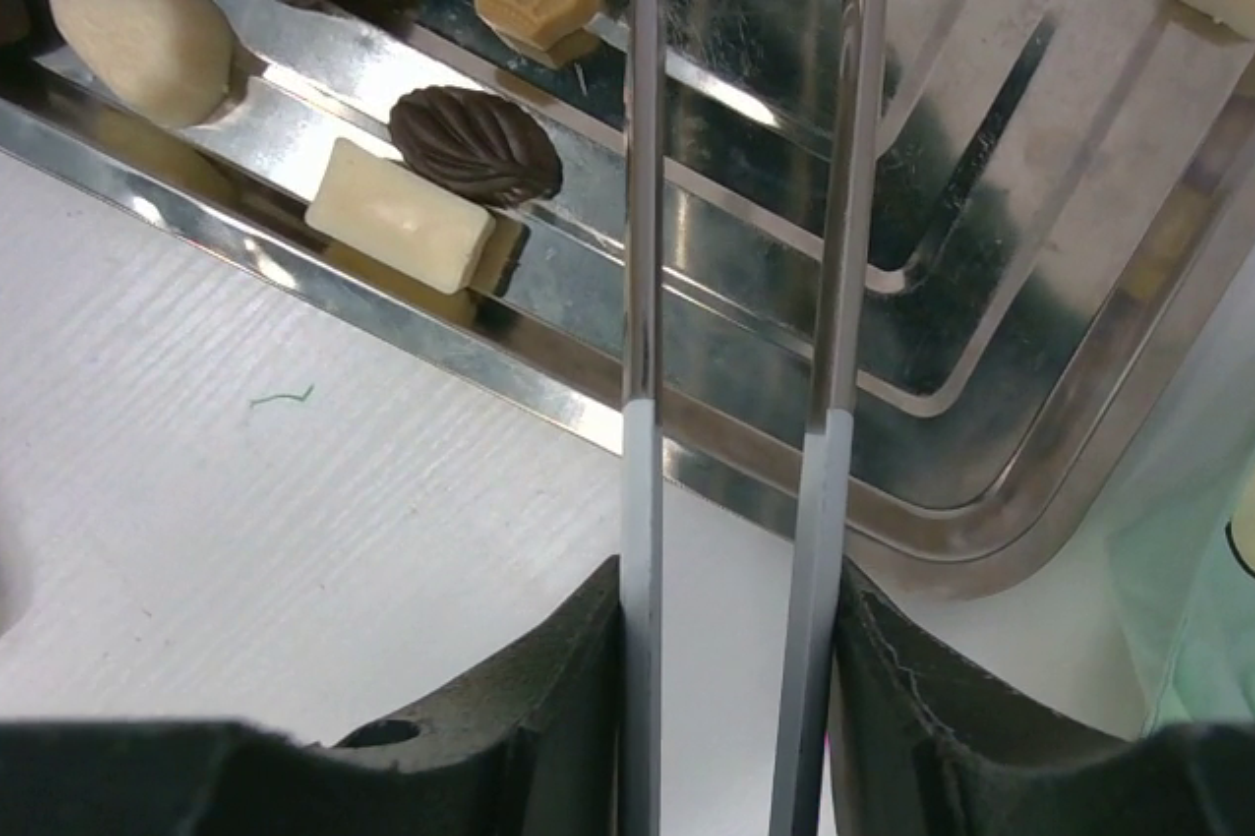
(1) I'd like the distance from the camera to the steel tray at 1098,128. Tell me briefly.
Solution: I'd estimate 7.8in.
(2) how long is the thing, the cream cube at 384,211
Tell me briefly.
Solution: Probably 1.5in.
(3) The cream cube at 384,211 — how wide is it in reality? Tell me briefly.
Solution: roughly 0.8in
(4) Guess how far the cream cube at 384,211 is from the lens. Tell me briefly.
Solution: 7.4in.
